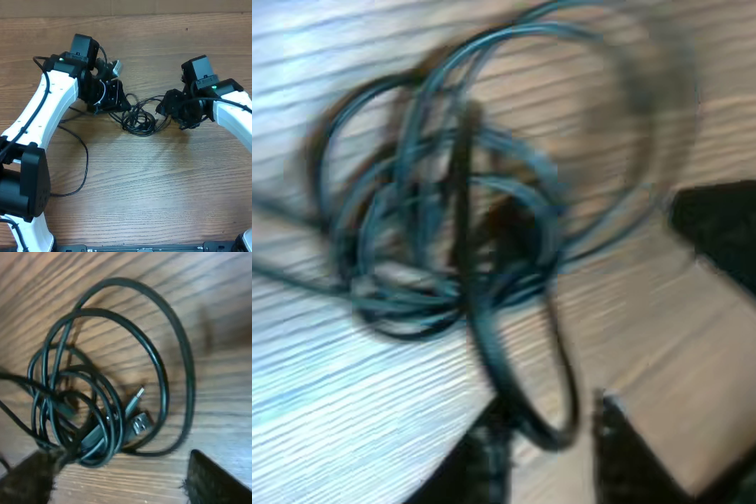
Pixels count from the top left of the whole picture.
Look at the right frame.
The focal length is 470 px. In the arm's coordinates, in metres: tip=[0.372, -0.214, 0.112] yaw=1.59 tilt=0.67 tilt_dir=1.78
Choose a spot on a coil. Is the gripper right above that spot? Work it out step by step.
Coil: at (444, 215)
Where the gripper would land: (375, 262)
Gap right in the image ≈ 0.029 m
Gap up in the image ≈ 0.016 m
Image right, in the arm's axes = (cos(yaw), sin(yaw)) = (cos(1.59), sin(1.59)) = (-0.019, 1.000)
Image up, in the arm's axes = (-sin(yaw), cos(yaw)) = (-1.000, -0.019)
Move = gap right × image right + gap up × image up = 0.029 × (-0.019, 1.000) + 0.016 × (-1.000, -0.019) = (-0.017, 0.029) m
New position = tip + move = (0.372, -0.214) + (-0.017, 0.029) = (0.355, -0.185) m
Distance to move = √((-0.017)² + 0.029²) = 0.034 m
Lined up (within 0.02 m)? 0.034 ≥ 0.02, so no
